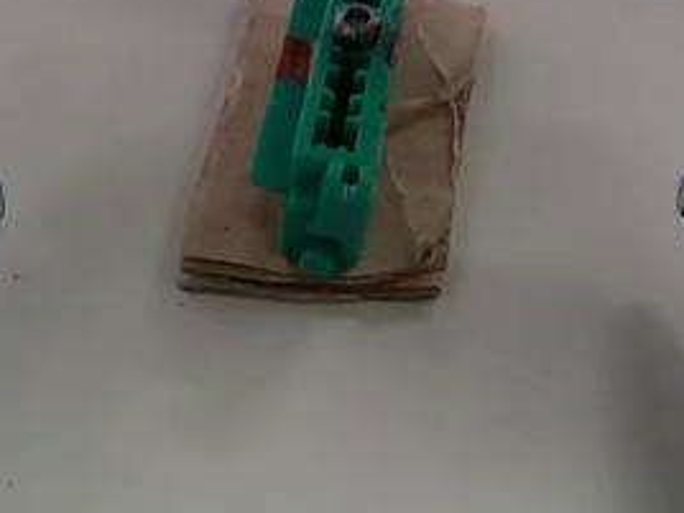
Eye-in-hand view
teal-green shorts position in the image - not in view
measured depth of the spot at pixel 373,376 - 4.2 inches
the green screw block depth estimate - 4.5 inches
